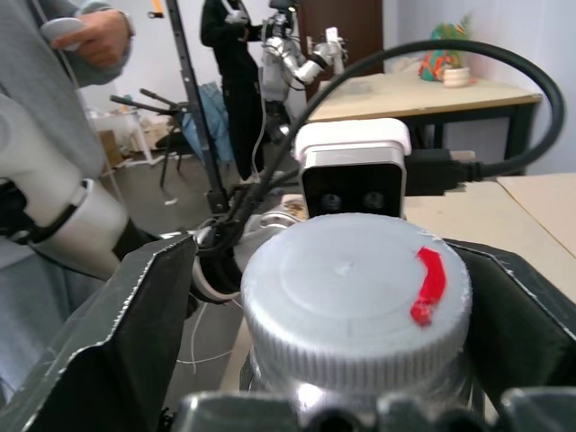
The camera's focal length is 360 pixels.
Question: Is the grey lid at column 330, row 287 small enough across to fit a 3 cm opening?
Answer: Nope

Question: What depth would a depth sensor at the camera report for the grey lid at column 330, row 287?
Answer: Approx. 7.2 cm

